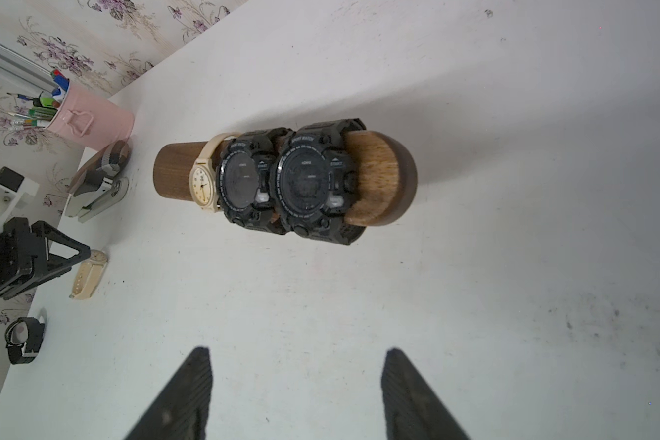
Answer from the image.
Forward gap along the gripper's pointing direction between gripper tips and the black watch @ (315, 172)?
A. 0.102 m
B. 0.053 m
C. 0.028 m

A. 0.102 m

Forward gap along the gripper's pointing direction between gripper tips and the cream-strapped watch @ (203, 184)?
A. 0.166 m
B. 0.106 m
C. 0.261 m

A. 0.166 m

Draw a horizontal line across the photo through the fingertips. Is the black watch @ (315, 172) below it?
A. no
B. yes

A. no

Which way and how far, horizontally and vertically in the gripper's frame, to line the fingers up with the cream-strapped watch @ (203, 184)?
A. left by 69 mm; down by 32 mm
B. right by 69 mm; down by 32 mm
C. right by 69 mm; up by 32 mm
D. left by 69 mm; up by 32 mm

A. left by 69 mm; down by 32 mm

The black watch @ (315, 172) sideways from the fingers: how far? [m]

Right by 0.012 m

